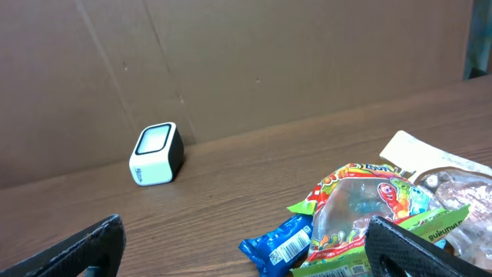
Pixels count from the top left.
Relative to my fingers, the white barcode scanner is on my left.
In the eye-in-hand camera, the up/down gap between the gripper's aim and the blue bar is 0.140 m down.
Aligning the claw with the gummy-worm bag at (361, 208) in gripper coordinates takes 0.112 m to the right and 0.089 m down.
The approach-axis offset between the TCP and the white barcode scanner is 0.367 m.
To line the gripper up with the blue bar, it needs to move 0.038 m to the right.
